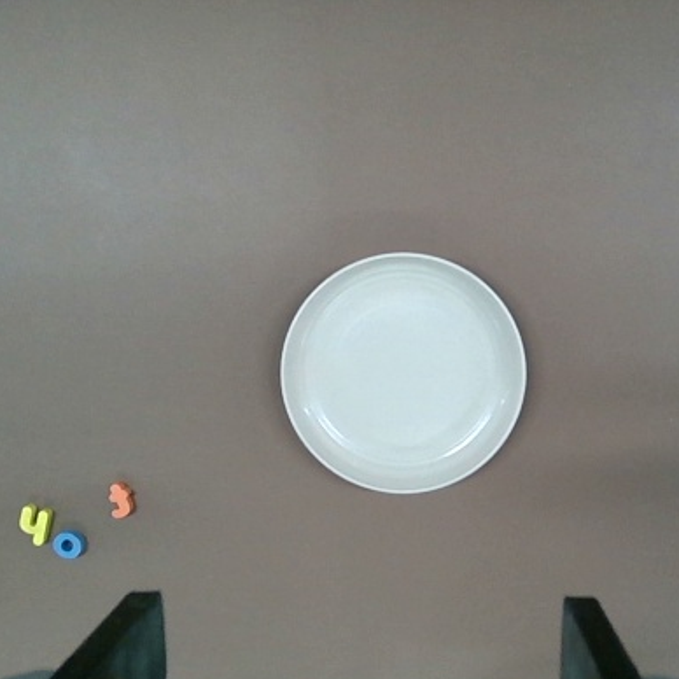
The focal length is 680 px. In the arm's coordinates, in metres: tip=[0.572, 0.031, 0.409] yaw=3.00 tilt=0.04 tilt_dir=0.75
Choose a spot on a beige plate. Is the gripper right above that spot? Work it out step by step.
Beige plate: pixel (405, 371)
Spot straight below the gripper: (407, 365)
Error right in the image ~ -0.002 m
Error up in the image ~ -0.004 m
Image right, in the arm's axes = (cos(yaw), sin(yaw)) = (cos(3.00), sin(3.00)) = (-0.990, 0.141)
Image up, in the arm's axes = (-sin(yaw), cos(yaw)) = (-0.141, -0.990)
Move = error right * image right + error up * image up = -0.002 * (-0.990, 0.141) + (-0.004) * (-0.141, -0.990) = (0.003, 0.004) m
New position = tip + move = (0.572, 0.031) + (0.003, 0.004) = (0.575, 0.035) m
Distance to move = sqrt(0.003**2 + 0.004**2) = 0.005 m
Lined up (within 0.02 m)? 0.005 < 0.02, so yes
